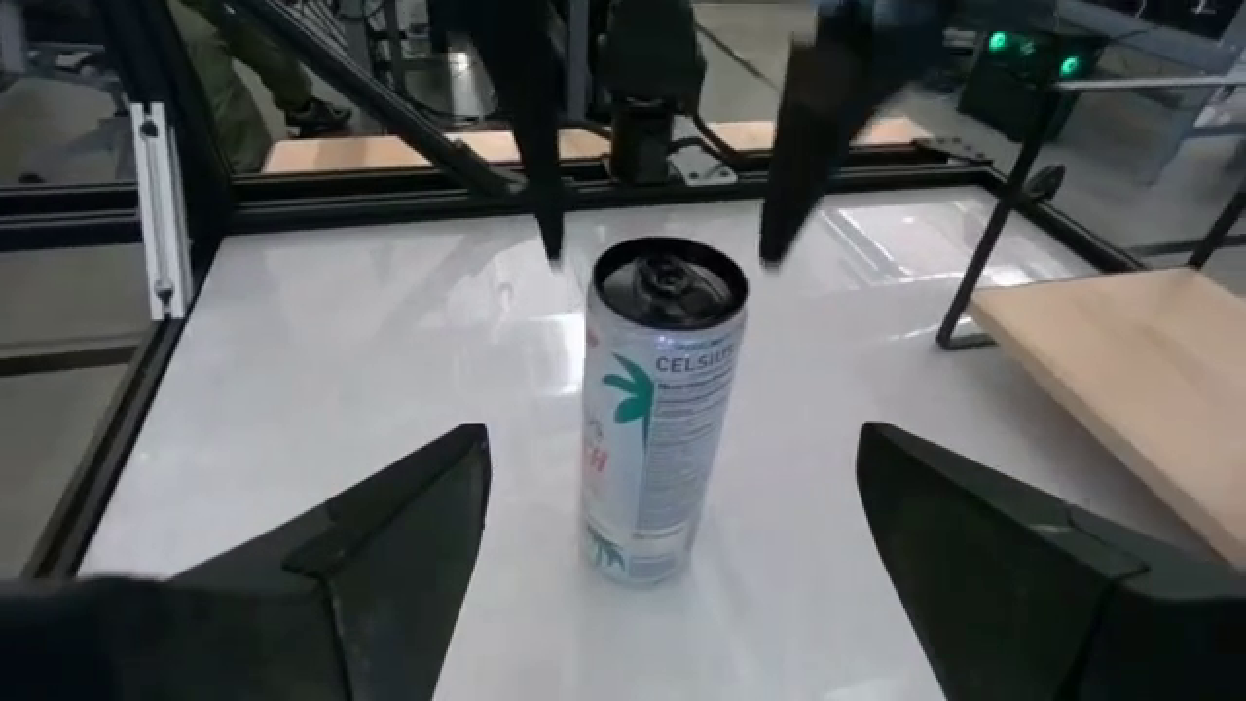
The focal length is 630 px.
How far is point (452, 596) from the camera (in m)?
0.087
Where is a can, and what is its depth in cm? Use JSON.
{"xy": [668, 291], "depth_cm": 21.5}
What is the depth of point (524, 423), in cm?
37.4
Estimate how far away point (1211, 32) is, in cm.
241.0
